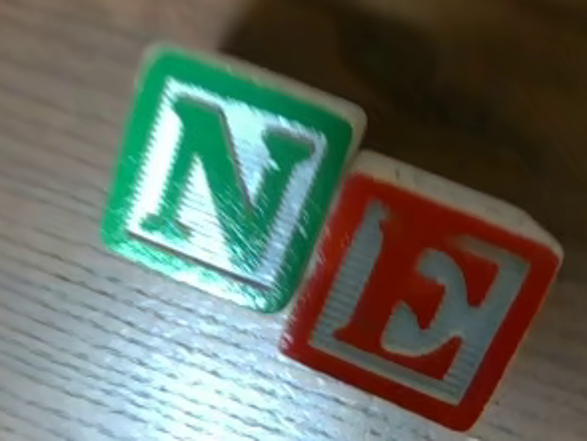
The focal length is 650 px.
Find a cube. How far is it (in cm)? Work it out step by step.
Pixel: (242, 140)
Opposite edges: (183, 279), (263, 71)
Size in pixels = √((263 − 183)² + (279 − 71)²) = 223 px
True size ≈ 3.1 cm
Depth = focal length × true size ÷ size in pixels = 650 × 3.1 ÷ 223 = 9.0 cm
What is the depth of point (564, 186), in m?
0.11
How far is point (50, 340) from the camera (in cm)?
13.5
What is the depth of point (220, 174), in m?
0.09
